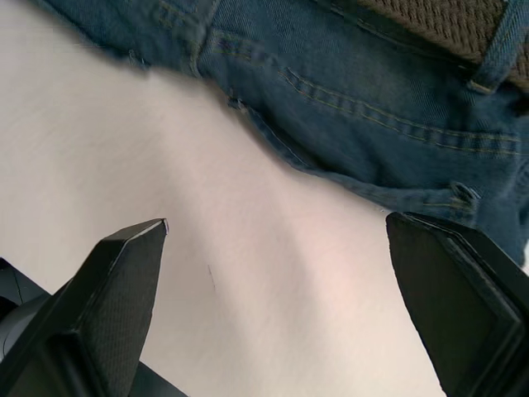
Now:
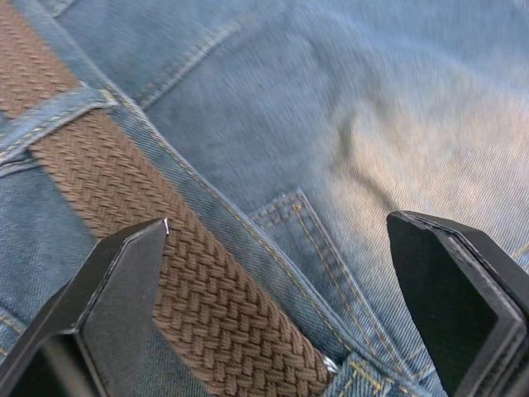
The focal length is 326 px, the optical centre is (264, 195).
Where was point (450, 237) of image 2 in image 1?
on the gripper
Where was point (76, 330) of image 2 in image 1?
on the gripper
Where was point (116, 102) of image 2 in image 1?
out of view
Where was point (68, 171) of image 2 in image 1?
out of view
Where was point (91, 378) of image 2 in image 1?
on the gripper
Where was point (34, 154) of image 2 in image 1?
out of view
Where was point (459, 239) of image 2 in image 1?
on the gripper
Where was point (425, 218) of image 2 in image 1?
on the gripper
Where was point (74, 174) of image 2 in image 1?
out of view
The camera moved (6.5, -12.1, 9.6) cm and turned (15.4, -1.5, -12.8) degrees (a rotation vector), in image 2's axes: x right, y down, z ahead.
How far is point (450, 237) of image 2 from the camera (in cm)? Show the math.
In image 1: it moves with the camera, so can't triangulate
Depth by eye ≈ 7.2 cm
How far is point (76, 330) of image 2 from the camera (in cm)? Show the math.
In image 1: it moves with the camera, so can't triangulate
Depth by eye ≈ 5.6 cm
